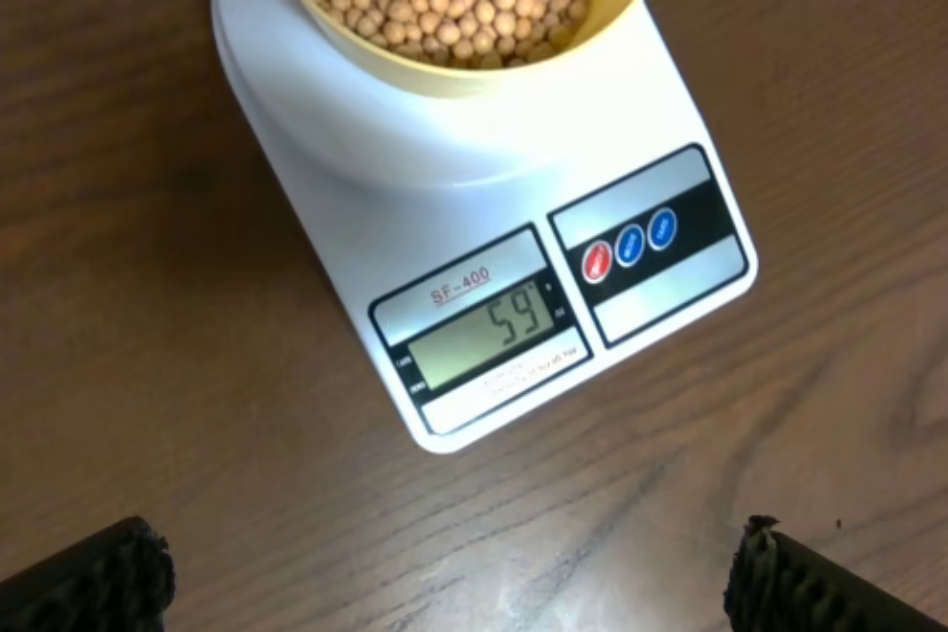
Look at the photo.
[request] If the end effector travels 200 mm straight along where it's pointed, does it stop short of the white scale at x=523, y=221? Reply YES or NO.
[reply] NO
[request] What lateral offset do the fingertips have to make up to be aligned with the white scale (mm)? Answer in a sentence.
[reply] Taken left-right from the claw, the white scale is located 23 mm to the right.
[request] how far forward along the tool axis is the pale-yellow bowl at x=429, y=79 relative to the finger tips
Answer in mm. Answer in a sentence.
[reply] Counting only the direction the gripper points, the pale-yellow bowl is ahead of the jaw tips by 122 mm.
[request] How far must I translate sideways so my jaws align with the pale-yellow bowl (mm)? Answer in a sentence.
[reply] Lining my fingers up with the pale-yellow bowl takes a sideways move of 8 mm to the left.
